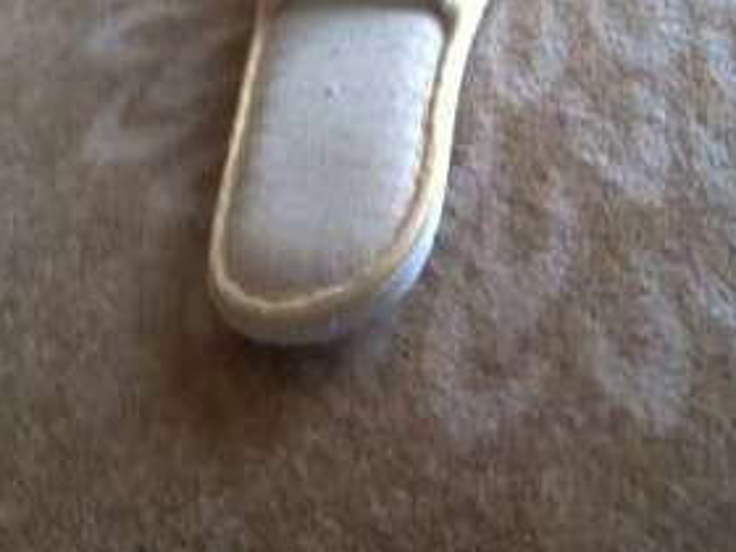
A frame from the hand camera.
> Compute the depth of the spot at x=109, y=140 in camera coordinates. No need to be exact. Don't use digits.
thirty-five centimetres
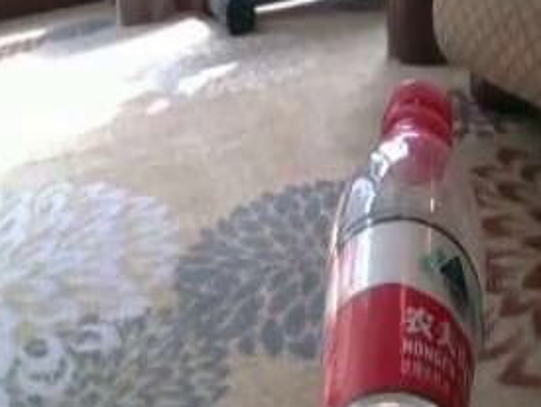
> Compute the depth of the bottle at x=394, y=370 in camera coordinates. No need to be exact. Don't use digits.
eighteen centimetres
